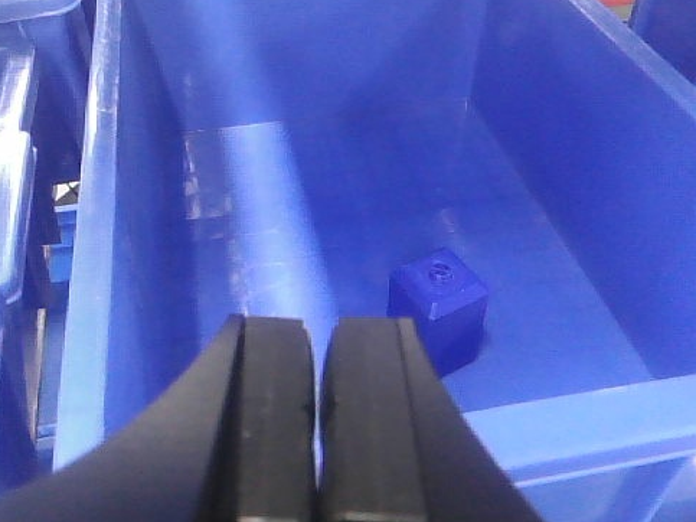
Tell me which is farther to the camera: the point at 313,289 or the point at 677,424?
the point at 313,289

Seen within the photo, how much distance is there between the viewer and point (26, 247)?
0.363m

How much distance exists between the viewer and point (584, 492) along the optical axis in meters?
0.324

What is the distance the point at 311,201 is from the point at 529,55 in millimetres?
213

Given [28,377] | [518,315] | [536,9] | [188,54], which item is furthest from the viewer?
[188,54]

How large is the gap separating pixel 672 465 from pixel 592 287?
0.764 ft

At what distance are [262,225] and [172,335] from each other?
13.1cm

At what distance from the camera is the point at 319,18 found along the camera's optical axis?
615mm

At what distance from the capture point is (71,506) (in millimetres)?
66

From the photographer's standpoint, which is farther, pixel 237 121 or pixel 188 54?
pixel 237 121

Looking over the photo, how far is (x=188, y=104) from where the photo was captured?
64.3 centimetres

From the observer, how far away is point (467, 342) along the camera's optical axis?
18.15 inches

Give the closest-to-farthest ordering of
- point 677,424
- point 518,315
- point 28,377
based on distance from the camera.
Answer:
point 677,424 → point 28,377 → point 518,315

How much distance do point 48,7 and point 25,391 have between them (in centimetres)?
26.6

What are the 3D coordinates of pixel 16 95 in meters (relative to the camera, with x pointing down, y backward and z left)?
(-0.101, -0.420, 0.203)

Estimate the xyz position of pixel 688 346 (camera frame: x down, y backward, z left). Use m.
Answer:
(0.049, -0.442, -0.199)

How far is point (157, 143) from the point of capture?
567 mm

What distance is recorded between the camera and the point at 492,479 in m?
0.081

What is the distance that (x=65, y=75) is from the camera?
1.624ft

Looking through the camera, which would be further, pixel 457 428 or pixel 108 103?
pixel 108 103

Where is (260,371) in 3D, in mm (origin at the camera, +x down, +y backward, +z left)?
(16, -107, 13)

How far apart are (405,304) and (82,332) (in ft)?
0.688

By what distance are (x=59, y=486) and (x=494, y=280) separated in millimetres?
486
